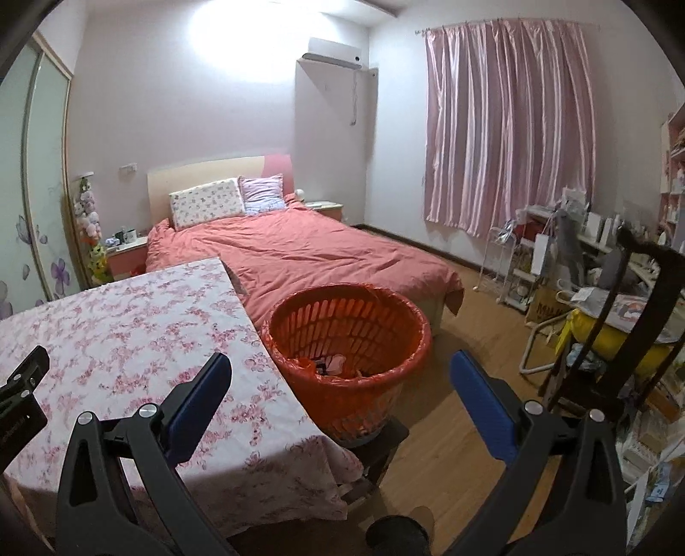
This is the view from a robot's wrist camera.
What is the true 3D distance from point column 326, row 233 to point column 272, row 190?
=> ~1.04 m
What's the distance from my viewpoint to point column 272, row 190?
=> ~2.42 m
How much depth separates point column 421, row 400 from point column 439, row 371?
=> ~0.17 m
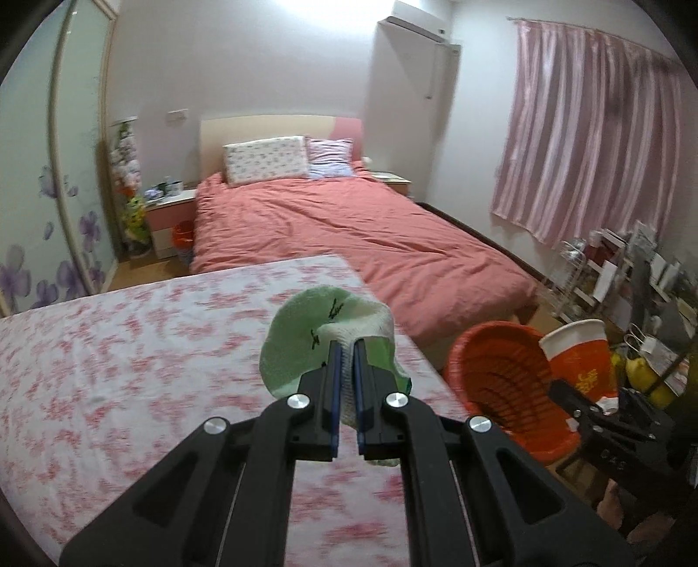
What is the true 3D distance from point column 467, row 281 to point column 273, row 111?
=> ~2.05 m
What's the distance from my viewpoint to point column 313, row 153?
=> ~2.10 m
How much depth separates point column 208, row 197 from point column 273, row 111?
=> ~0.34 m
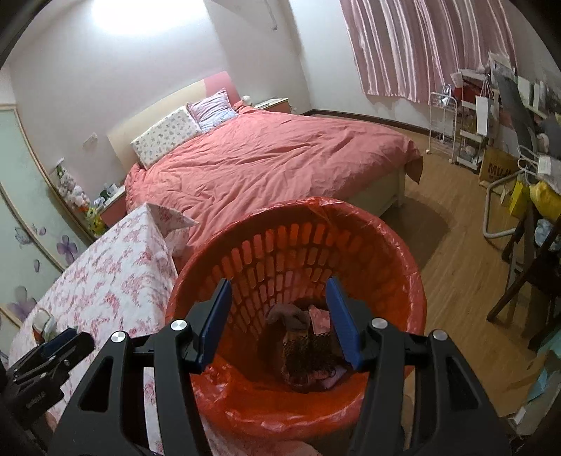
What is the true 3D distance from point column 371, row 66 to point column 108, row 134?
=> ~2.84 m
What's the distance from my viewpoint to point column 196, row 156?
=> ~1.48 m
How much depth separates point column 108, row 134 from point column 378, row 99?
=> ~0.39 m
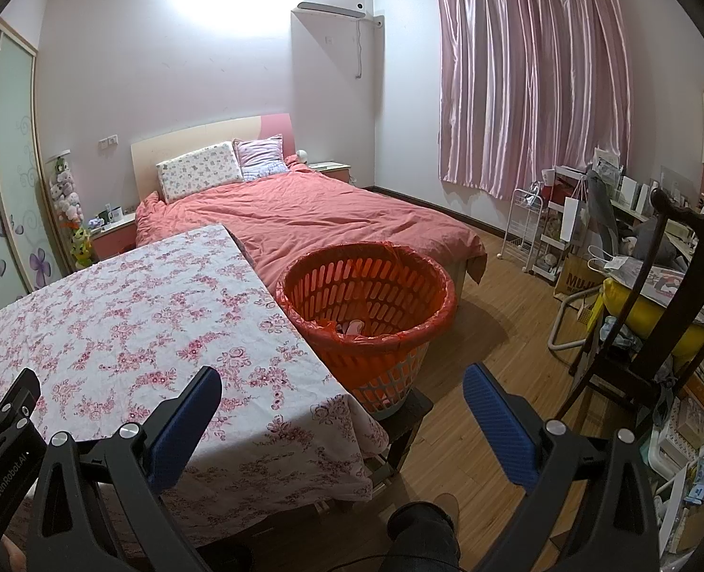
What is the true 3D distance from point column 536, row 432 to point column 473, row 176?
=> ~2.74 m
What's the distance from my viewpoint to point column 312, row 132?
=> ~2.68 m
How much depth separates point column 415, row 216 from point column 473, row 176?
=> ~1.01 m
